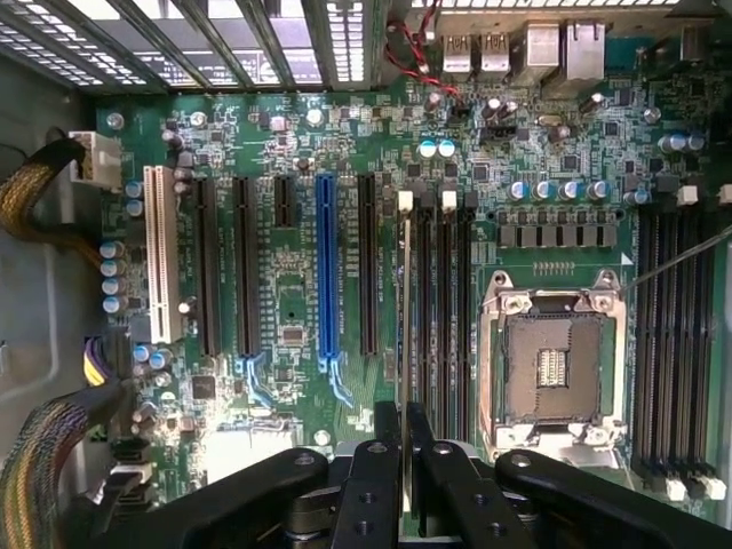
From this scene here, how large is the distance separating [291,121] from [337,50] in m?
0.056

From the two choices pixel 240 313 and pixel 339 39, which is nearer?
pixel 339 39

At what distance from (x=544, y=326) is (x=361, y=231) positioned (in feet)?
0.347

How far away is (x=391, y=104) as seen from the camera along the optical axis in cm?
22.5

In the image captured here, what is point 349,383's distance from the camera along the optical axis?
235mm

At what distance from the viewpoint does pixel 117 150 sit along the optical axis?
0.222 metres

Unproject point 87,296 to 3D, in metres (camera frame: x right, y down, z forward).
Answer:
(-0.138, 0.009, 0.222)

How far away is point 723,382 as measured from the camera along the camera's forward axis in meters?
0.233

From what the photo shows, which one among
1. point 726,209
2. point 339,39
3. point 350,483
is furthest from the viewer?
point 726,209

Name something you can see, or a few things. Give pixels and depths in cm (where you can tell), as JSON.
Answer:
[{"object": "ram", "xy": [406, 320]}, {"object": "CPU socket", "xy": [554, 366], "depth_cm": 23.3}]

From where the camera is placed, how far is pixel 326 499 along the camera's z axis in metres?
0.097

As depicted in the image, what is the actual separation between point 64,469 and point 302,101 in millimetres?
216

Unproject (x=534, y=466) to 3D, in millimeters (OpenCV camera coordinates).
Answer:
(38, 42, 100)

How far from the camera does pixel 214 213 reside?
224 millimetres

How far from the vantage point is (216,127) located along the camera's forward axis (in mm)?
225

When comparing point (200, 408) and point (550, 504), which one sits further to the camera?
point (200, 408)

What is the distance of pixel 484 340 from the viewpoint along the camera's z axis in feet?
0.759

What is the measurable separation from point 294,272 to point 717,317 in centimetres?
22.1
